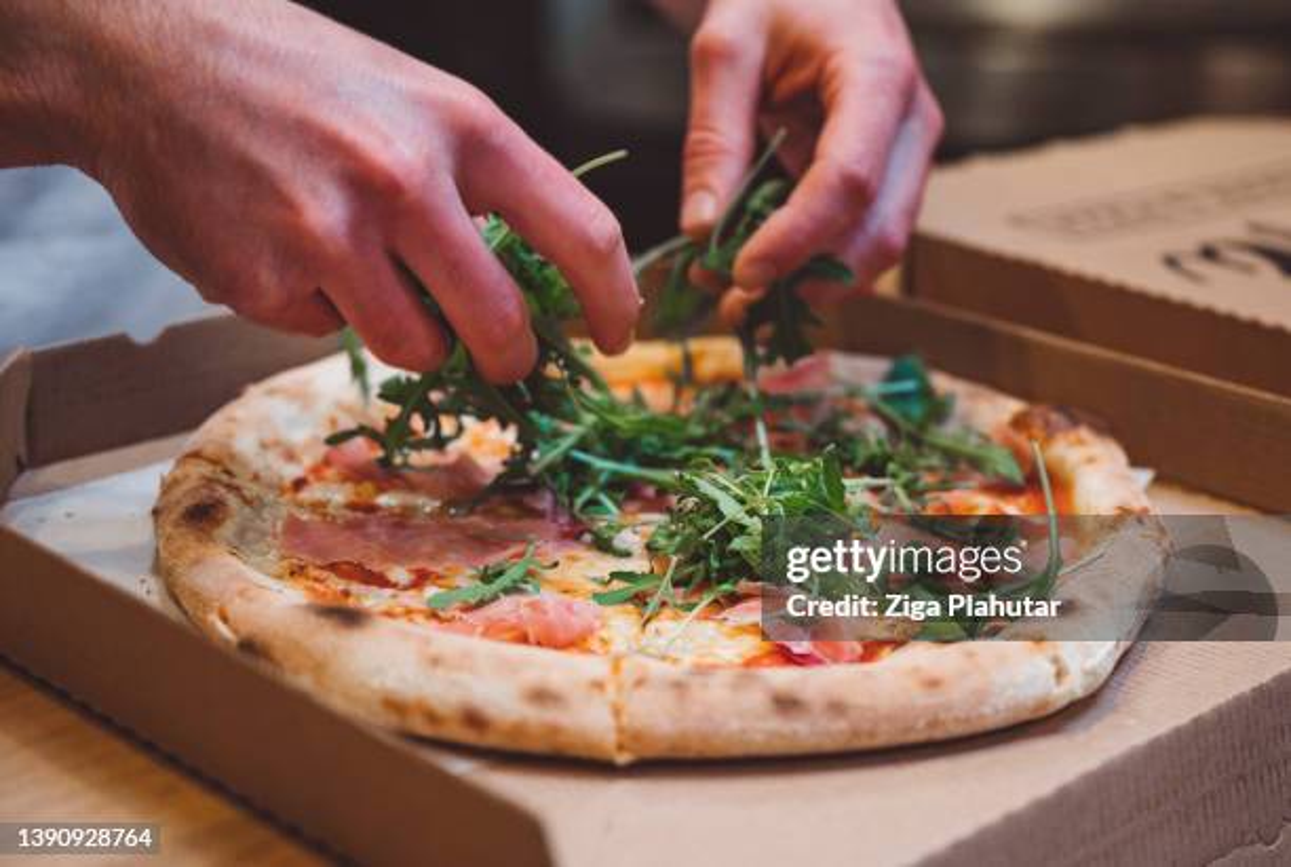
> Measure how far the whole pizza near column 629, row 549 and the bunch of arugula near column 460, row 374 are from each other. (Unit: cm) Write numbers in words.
eight centimetres
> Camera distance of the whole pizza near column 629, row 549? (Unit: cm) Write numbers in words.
eighty centimetres
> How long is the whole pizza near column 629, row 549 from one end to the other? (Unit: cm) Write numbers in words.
thirty-one centimetres
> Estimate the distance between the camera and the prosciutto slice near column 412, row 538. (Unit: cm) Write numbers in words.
seventy-nine centimetres
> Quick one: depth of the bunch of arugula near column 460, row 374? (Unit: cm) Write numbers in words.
eighty centimetres
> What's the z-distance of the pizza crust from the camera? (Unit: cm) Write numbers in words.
sixty-seven centimetres
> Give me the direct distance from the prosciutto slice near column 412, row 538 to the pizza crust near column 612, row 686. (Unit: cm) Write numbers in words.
fourteen centimetres
